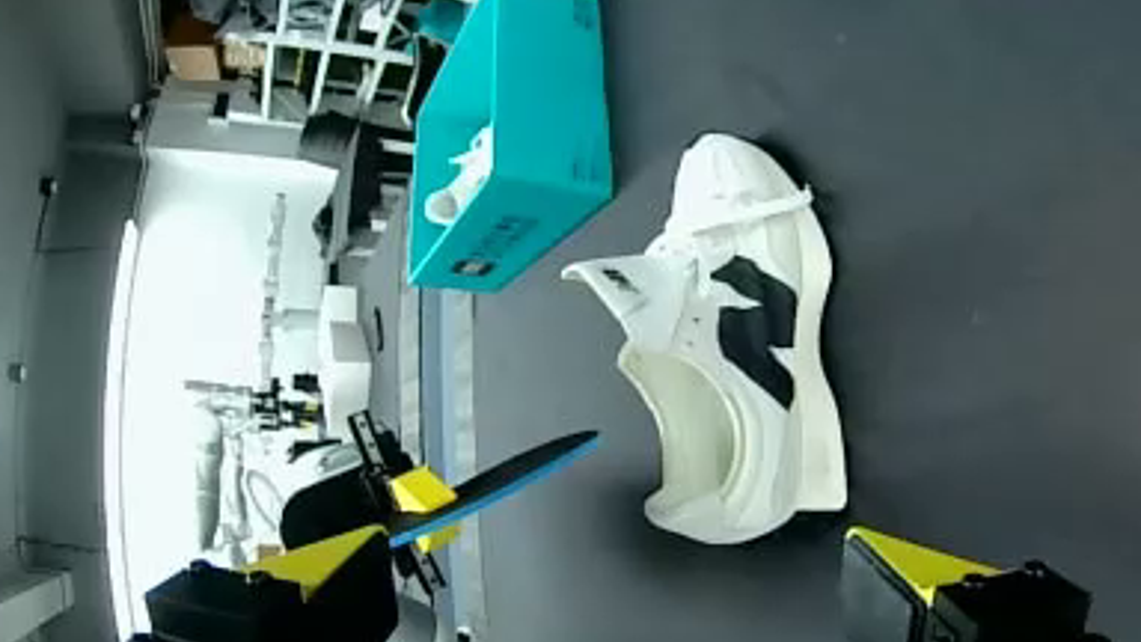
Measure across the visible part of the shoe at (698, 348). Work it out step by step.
Real size ≈ 13.8 cm
Edges: (626, 374), (825, 303)
Apparent size = √((825 - 626)² + (374 - 303)²) = 211 px
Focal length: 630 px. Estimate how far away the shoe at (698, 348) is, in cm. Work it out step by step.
Distance from the camera = focal length · real size / apparent size = 630 · 13.8 / 211 = 41.2 cm
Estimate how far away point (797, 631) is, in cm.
39.2
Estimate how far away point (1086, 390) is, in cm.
24.5
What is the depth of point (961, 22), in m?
0.310
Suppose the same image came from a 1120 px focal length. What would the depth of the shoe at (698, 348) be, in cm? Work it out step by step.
Distance from the camera = focal length · real size / apparent size = 1120 · 13.8 / 211 = 73.3 cm
